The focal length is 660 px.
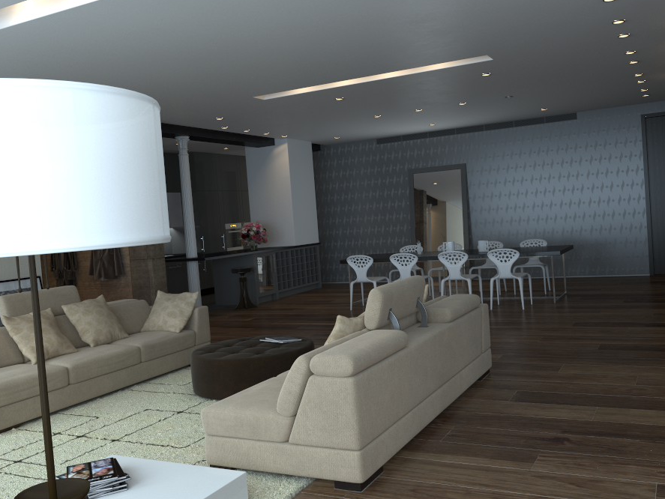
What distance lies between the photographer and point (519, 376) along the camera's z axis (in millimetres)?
5382

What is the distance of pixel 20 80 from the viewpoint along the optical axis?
4.59ft

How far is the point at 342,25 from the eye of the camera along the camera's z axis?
5.54 meters

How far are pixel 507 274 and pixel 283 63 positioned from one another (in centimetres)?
421

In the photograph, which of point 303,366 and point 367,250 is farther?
point 367,250

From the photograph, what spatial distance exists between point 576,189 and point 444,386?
28.2 feet

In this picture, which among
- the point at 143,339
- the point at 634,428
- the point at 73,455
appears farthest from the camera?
the point at 143,339

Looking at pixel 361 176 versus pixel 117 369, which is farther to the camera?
pixel 361 176

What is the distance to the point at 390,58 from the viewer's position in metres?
6.79

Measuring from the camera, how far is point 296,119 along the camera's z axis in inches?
411

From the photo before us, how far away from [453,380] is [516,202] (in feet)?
27.8

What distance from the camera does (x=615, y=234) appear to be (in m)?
11.7

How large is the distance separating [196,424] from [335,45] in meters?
3.58

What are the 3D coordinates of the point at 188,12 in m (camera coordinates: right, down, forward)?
(-1.07, -1.76, 4.94)

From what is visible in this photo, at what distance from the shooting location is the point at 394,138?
13747 millimetres

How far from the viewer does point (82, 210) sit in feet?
4.81

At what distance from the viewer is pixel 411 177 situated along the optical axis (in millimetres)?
13435

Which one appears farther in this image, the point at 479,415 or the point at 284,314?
the point at 284,314

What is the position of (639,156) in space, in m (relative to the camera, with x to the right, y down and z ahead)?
(5.36, -1.63, 11.47)

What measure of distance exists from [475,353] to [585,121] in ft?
26.7

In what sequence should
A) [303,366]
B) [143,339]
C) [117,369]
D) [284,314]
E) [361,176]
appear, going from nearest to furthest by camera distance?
[303,366], [117,369], [143,339], [284,314], [361,176]

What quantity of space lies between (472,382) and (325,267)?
31.6 feet

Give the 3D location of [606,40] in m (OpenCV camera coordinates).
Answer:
(2.80, -2.13, 6.68)
